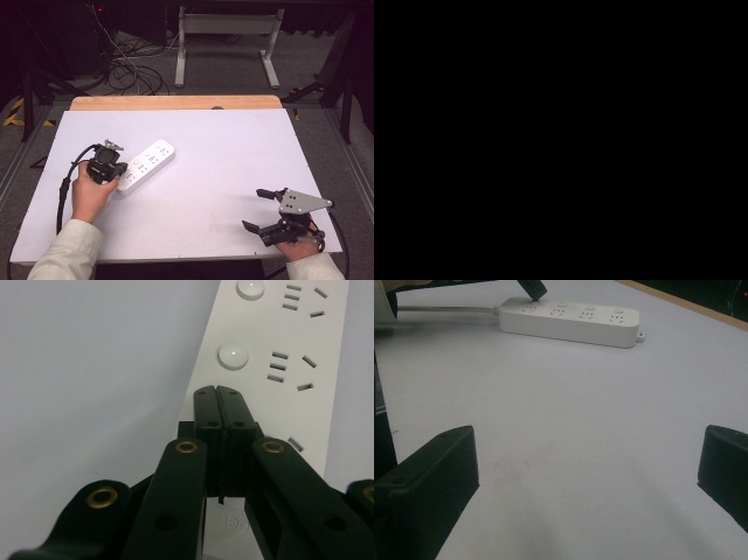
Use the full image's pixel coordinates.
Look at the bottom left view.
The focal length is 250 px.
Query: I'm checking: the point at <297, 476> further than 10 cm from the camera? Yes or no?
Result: no
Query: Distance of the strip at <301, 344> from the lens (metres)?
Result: 0.124 m
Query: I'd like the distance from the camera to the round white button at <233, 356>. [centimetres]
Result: 11.9 cm
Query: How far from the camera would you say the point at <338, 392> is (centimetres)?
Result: 14.8 cm
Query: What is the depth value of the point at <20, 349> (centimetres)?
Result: 16.7 cm
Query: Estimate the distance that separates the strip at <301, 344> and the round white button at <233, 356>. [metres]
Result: 0.036 m
